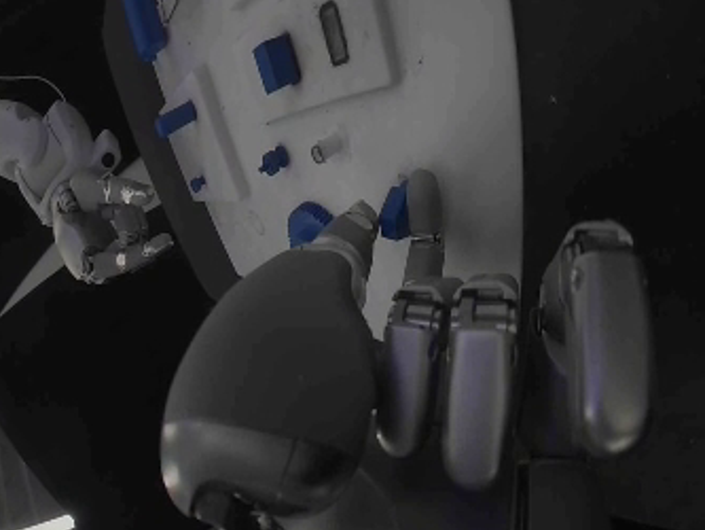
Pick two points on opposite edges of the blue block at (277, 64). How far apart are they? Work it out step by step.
Physical size ≈ 2.0 cm
Edges: (269, 41), (284, 85)
Size in pixels = √((284 - 269)² + (85 - 41)²) = 46 px
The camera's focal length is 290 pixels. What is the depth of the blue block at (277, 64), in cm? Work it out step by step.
Distance from the camera = focal length × physical size / size in pixels = 290 × 2.0 / 46 = 12.6 cm
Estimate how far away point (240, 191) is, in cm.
24.5
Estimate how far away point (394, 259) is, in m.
0.17
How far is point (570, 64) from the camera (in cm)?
8.0
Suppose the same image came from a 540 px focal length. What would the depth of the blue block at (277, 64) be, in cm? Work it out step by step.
Distance from the camera = focal length × physical size / size in pixels = 540 × 2.0 / 46 = 23.5 cm
